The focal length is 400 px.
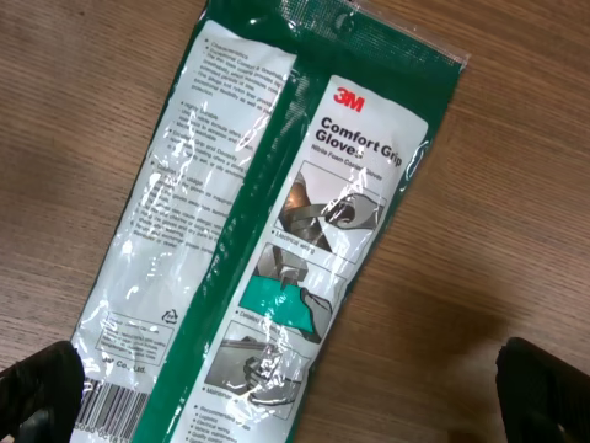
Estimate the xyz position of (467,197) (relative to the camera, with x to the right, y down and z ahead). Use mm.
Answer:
(101, -14, 235)

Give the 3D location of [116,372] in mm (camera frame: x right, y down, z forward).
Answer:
(-96, 80, 211)

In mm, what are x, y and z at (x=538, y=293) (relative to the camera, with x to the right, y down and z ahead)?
(150, 44, 245)

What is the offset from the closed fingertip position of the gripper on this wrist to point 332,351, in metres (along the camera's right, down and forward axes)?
(0.024, 0.043, 0.140)

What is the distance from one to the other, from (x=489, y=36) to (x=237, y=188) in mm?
168

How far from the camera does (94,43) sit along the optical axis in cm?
20.7

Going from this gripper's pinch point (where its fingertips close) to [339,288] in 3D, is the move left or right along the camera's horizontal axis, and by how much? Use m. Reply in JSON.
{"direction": "right", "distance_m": 0.026}

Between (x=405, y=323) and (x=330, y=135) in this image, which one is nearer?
(x=330, y=135)

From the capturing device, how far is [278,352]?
8.54 inches

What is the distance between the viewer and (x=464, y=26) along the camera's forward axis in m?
0.23

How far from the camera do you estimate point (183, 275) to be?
0.21m

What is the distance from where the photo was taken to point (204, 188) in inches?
8.15

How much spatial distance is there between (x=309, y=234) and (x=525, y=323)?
149mm

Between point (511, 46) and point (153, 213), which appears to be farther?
point (511, 46)

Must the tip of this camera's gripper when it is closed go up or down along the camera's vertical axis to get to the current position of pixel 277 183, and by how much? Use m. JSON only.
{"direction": "up", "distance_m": 0.053}

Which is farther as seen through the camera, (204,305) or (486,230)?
(486,230)

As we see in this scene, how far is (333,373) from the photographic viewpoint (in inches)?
9.32

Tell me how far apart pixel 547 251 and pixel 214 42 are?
0.746ft

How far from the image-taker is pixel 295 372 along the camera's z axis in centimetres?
21.8

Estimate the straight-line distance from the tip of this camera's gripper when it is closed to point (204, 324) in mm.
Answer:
129

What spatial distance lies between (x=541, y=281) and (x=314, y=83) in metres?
0.18

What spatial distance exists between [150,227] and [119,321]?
0.174 ft

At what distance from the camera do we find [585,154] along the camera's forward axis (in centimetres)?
23.9

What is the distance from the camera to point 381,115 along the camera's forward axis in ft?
0.72

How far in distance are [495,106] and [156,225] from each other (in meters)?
0.20
